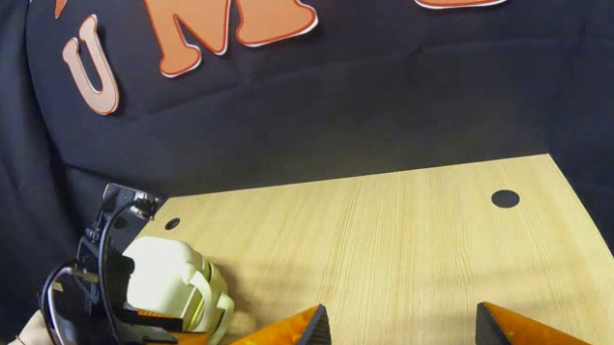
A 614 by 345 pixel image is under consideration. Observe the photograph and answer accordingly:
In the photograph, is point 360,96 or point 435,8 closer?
point 435,8

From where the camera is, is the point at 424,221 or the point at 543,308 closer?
the point at 543,308

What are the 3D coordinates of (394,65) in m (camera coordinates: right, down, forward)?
(0.125, -0.185, 0.431)

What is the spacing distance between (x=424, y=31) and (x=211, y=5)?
1.108ft

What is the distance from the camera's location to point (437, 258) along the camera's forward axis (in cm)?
41.8

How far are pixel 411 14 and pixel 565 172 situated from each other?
0.464 meters

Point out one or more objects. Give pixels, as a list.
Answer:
- suitcase [169, 276]

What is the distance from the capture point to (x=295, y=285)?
1.551 ft

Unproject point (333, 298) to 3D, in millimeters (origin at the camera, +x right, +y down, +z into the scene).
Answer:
(29, 210, 427)

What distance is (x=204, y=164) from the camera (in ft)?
2.317

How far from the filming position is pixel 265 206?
710mm

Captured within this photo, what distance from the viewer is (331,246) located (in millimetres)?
523

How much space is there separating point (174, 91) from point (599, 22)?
0.760 meters

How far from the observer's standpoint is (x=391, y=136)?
532 millimetres

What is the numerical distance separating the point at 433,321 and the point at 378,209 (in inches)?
10.82

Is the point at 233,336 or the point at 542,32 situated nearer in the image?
the point at 542,32

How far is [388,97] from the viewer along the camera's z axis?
47.4 cm

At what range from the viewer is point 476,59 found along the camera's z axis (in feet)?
1.260
